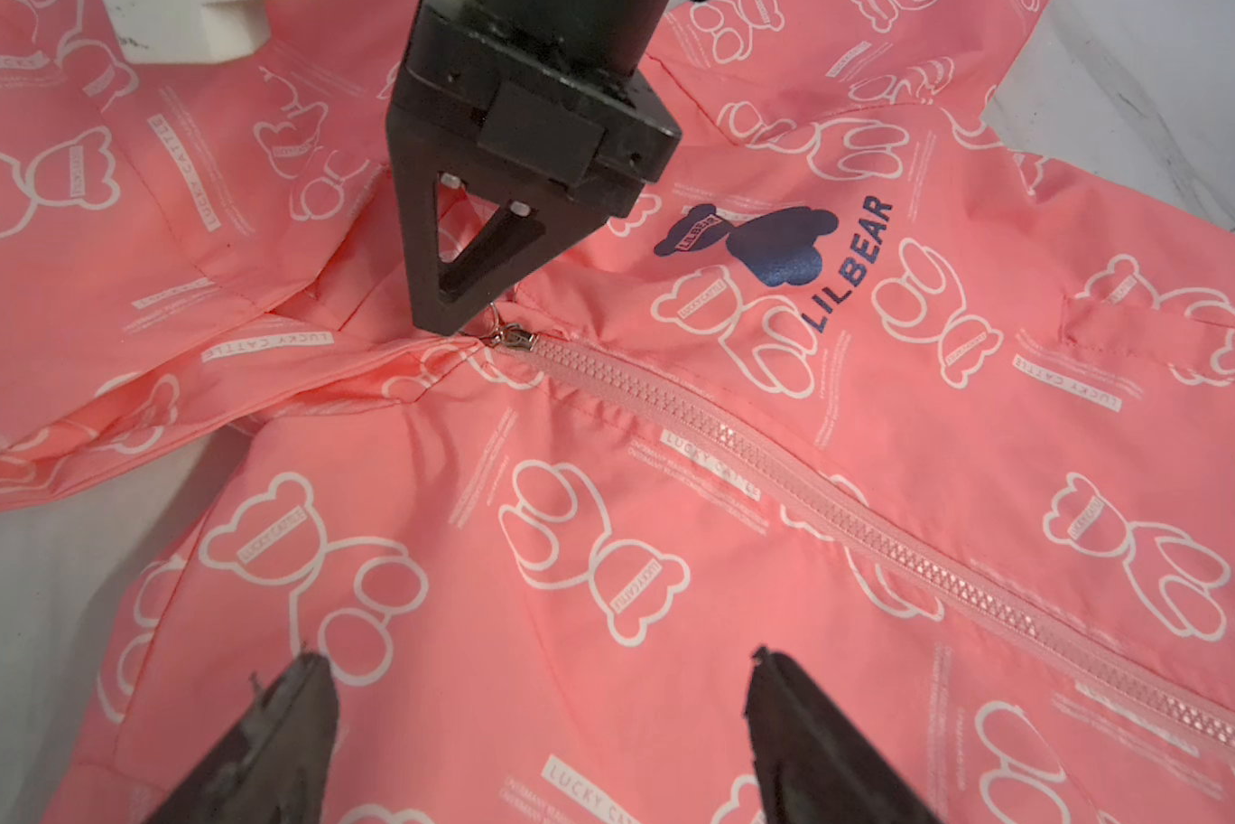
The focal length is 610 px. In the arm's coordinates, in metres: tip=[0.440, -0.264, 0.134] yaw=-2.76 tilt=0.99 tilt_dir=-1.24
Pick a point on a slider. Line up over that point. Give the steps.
Slider: pixel (518, 339)
Spot straight below the gripper: (533, 699)
Error right in the picture ≈ -0.007 m
Error up in the picture ≈ 0.109 m
Picture right, in the arm's axes = (cos(yaw), sin(yaw)) = (cos(-2.76), sin(-2.76)) = (-0.928, -0.372)
Picture up, in the arm's axes = (-sin(yaw), cos(yaw)) = (0.372, -0.928)
Move = error right · picture right + error up · picture up = -0.007 · (-0.928, -0.372) + 0.109 · (0.372, -0.928) = (0.047, -0.099) m
Target = tip + move = (0.440, -0.264) + (0.047, -0.099) = (0.487, -0.363) m
Length of the move = √(0.047² + (-0.099)²) = 0.110 m
Lined up to begin with (within 0.02 m)? 0.110 ≥ 0.02, so no
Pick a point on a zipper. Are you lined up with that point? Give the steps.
Zipper: pixel (876, 538)
Spot straight below the gripper: (533, 699)
Error right in the picture ≈ 0.126 m
Error up in the picture ≈ 0.049 m
Picture right, in the arm's axes = (cos(yaw), sin(yaw)) = (cos(-2.76), sin(-2.76)) = (-0.928, -0.372)
Picture up, in the arm's axes = (-sin(yaw), cos(yaw)) = (0.372, -0.928)
Move = error right · picture right + error up · picture up = 0.126 · (-0.928, -0.372) + 0.049 · (0.372, -0.928) = (-0.099, -0.092) m
Target = tip + move = (0.440, -0.264) + (-0.099, -0.092) = (0.341, -0.356) m
Length of the move = √((-0.099)² + (-0.092)²) = 0.135 m
Lined up (within 0.02 m)? 0.135 ≥ 0.02, so no
